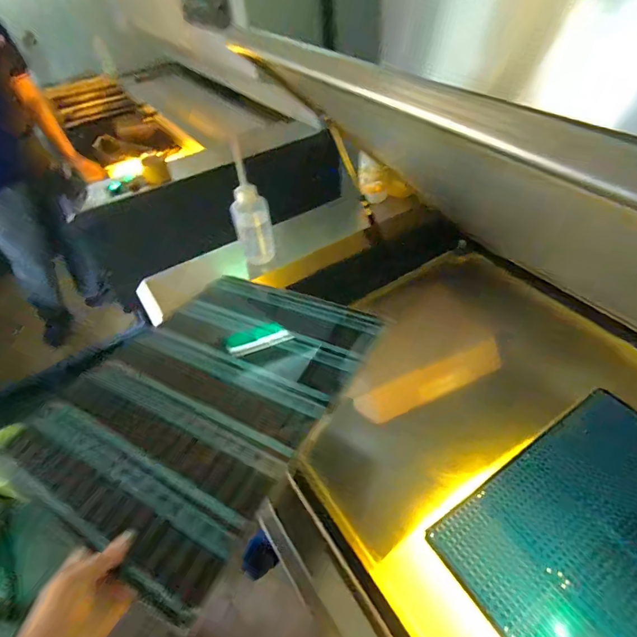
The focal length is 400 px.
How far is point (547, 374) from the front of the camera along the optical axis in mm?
992

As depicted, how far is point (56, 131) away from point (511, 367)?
2.139 meters

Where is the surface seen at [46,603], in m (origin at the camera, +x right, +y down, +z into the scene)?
(-0.250, 0.262, 0.368)

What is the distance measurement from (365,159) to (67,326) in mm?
1768

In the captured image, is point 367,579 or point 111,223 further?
point 111,223

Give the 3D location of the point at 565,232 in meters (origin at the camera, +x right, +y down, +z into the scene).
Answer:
(0.629, -0.219, 1.022)

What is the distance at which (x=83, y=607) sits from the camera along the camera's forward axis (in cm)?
37.8

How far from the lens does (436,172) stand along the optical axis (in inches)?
39.82

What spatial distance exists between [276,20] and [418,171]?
2.214 feet

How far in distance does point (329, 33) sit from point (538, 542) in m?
1.480

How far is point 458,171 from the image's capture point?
1021 millimetres

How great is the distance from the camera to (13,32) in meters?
1.994

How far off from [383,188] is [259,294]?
461 mm

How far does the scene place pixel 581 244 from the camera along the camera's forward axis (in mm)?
1020

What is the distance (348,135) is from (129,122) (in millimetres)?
2019

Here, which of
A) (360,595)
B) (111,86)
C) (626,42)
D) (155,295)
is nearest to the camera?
(360,595)

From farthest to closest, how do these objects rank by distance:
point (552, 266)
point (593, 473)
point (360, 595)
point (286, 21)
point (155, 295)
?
1. point (286, 21)
2. point (552, 266)
3. point (155, 295)
4. point (593, 473)
5. point (360, 595)

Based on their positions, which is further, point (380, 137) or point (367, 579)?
point (380, 137)

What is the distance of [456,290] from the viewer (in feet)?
3.586

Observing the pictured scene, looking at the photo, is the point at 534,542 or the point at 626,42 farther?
the point at 626,42

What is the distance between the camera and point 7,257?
185.0cm

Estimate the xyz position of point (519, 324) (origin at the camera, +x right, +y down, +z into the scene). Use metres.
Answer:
(0.519, 0.015, 1.034)

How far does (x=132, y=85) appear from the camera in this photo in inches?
93.55
